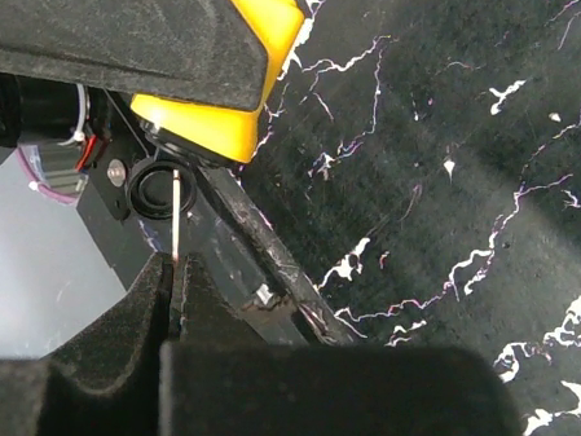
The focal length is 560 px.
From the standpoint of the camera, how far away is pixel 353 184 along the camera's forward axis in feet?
0.899

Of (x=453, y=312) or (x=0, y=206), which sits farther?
(x=0, y=206)

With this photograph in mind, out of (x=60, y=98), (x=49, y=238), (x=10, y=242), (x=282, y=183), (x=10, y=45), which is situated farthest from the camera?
(x=10, y=242)

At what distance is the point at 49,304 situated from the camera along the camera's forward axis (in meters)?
0.512

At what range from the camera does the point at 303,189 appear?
0.293 metres

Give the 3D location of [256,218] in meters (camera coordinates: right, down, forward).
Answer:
(-0.020, 0.000, 0.322)

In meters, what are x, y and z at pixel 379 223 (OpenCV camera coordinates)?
(0.040, 0.002, 0.269)

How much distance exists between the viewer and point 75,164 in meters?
0.430

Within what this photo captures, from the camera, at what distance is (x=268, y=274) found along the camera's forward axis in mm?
325

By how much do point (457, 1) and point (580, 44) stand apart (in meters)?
0.048

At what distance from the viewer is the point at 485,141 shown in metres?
0.232

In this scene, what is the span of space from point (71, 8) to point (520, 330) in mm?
207

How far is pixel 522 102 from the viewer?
0.222 m

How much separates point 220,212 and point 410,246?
12.7cm

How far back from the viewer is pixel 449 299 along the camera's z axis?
25.4cm

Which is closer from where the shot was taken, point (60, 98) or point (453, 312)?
point (453, 312)

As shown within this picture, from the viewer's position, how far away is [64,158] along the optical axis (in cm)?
44.5

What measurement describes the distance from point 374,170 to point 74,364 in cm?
21.0

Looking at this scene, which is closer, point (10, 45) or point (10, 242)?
point (10, 45)

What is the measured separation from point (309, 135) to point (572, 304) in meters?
0.134

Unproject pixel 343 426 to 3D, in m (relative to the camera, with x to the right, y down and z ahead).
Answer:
(0.003, 0.011, 0.032)

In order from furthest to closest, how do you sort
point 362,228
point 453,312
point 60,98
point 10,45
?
point 60,98 > point 362,228 > point 453,312 > point 10,45

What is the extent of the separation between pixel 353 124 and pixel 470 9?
0.226 feet
